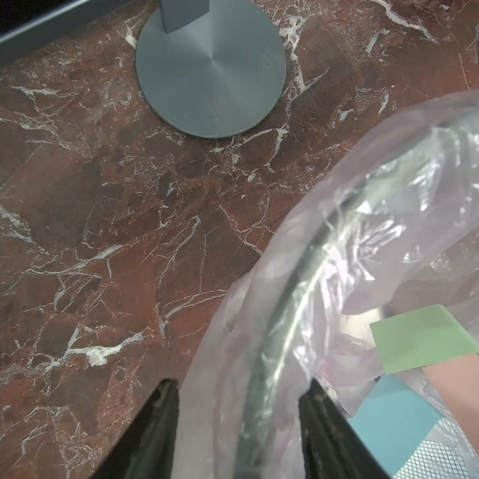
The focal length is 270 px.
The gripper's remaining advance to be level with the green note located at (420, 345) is eight centimetres.
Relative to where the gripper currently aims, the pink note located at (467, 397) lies sixteen centimetres to the right and nine centimetres down.
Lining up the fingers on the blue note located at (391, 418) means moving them fourteen centimetres to the right and fifteen centimetres down.
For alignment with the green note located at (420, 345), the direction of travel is right.
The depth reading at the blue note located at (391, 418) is twenty-four centimetres.
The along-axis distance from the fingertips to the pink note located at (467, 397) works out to five centimetres.
